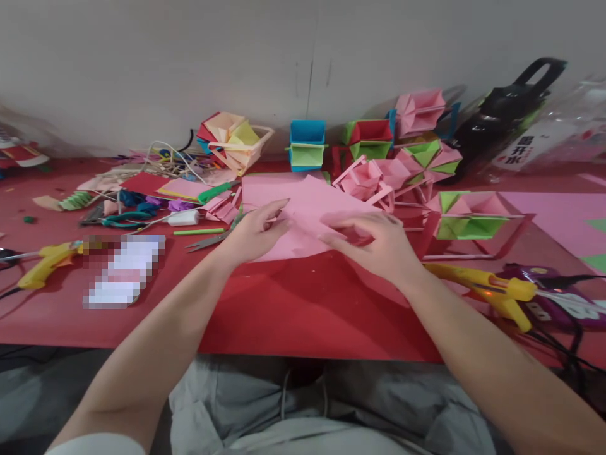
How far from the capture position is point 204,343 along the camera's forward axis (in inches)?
9.65

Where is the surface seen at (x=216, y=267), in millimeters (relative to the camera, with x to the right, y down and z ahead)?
(-106, 65, 233)

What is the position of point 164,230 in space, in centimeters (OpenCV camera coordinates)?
(-28.4, 0.7, 37.6)

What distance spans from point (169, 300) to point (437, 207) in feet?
1.49

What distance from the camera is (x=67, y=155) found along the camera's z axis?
1.673 feet

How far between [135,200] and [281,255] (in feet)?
1.36

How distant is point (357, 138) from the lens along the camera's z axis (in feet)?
1.48

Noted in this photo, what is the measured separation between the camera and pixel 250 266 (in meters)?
0.34

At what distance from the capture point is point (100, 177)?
0.49 meters

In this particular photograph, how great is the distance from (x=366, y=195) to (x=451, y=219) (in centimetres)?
15.2

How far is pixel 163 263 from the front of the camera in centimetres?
33.1

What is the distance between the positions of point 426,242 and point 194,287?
349mm

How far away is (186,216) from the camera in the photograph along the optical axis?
38.7 centimetres

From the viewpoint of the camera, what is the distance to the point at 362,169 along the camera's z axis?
1.371 ft

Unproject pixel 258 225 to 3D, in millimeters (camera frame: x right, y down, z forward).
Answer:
(-60, -4, 258)

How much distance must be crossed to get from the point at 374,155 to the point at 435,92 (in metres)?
0.17

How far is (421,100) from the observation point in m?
0.41

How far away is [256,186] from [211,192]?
0.370ft
